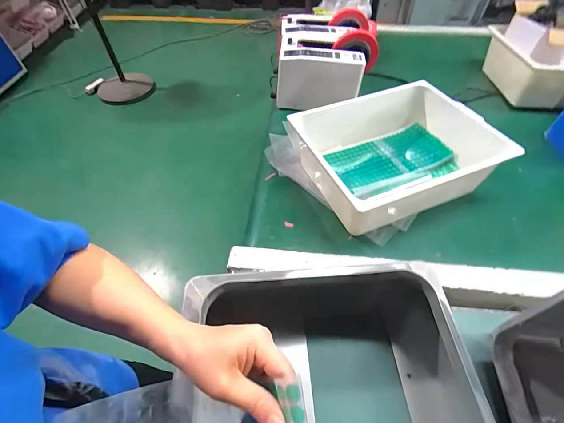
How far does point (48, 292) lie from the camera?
278 mm

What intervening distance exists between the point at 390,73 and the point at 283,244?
2.718ft

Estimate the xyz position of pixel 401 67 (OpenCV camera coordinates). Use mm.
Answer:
(416, -500, 1067)

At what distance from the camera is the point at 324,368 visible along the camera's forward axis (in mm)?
463

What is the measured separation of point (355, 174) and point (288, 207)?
6.74 inches

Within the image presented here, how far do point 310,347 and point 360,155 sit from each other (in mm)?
442

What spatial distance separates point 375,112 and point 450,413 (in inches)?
23.27

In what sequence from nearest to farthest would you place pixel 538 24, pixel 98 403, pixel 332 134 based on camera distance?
pixel 98 403, pixel 332 134, pixel 538 24

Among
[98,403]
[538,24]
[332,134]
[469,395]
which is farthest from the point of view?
[538,24]

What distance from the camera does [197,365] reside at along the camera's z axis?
0.23 m

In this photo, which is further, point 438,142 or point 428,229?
point 438,142

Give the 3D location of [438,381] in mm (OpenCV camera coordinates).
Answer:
(218, 236, 427)

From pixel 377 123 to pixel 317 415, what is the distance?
61.7 cm

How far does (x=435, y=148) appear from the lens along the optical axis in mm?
702

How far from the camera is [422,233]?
583 mm

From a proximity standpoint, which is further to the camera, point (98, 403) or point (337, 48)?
point (337, 48)

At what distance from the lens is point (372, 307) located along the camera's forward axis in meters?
0.48

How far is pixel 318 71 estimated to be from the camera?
2.418 feet

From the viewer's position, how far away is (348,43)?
30.68 inches

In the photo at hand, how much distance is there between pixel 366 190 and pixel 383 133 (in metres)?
0.21

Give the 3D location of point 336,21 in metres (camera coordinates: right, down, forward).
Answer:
(0.153, -0.537, 0.866)

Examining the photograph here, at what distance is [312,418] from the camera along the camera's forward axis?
0.44 metres

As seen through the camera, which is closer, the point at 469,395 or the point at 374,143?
the point at 469,395
